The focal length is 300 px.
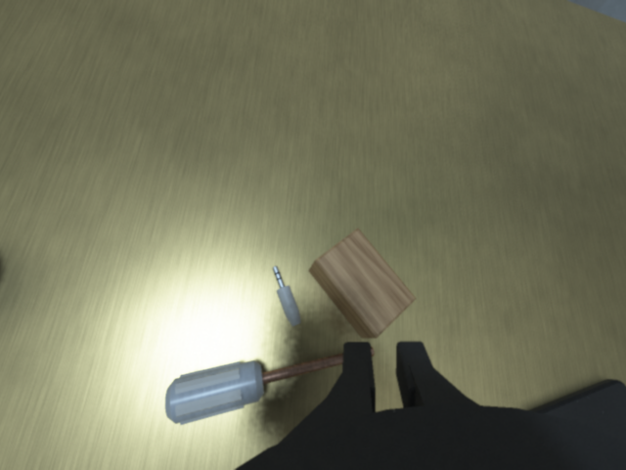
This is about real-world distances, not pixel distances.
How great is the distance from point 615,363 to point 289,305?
25.3 cm

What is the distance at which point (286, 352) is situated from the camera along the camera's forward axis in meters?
0.178

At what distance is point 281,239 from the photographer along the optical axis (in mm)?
199

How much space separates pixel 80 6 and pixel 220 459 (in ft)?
0.986

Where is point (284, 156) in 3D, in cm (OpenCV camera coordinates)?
(-1.9, -5.6, 21.8)

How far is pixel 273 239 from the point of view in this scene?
0.198 metres

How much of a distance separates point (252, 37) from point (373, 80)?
10.1 cm

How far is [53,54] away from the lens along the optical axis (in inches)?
8.55

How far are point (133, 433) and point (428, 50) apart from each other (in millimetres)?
356

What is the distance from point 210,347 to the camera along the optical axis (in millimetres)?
174

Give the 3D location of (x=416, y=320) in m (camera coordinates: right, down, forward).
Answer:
(0.069, 0.057, 0.193)

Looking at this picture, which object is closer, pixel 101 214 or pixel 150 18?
pixel 101 214

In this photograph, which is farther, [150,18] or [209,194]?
[150,18]

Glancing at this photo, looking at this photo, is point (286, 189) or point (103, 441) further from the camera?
point (286, 189)

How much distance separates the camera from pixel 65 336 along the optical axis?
0.168 m

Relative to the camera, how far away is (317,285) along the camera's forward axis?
192 mm

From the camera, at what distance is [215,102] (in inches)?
8.81

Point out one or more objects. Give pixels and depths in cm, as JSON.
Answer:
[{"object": "plug", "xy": [287, 300], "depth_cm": 17.9}, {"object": "screwdriver", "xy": [229, 387], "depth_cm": 15.1}, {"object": "block", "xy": [361, 285], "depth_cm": 16.5}]
